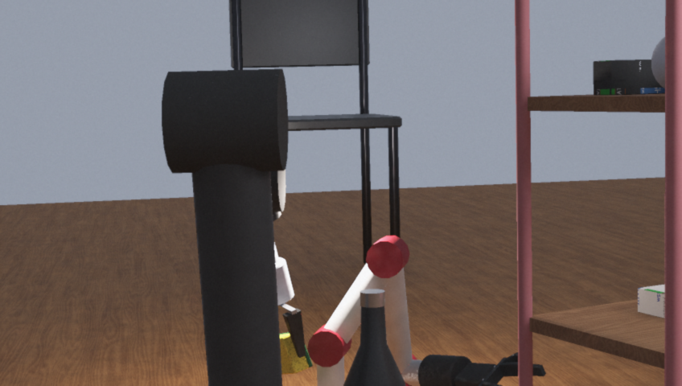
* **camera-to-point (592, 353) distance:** 2.3 m
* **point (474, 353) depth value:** 2.3 m
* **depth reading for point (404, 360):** 1.9 m
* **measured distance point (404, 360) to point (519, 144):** 0.7 m
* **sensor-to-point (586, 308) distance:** 1.4 m
